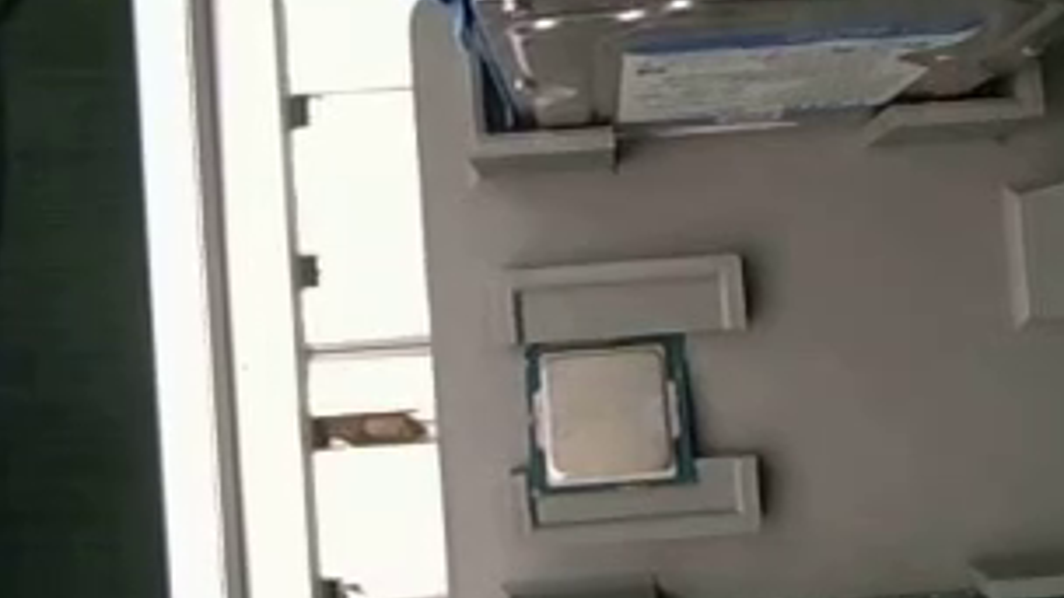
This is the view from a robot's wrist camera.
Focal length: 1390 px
Please work out how wide the small chip is. A rough figure will do. Tell me briefly.
Just about 3 cm.

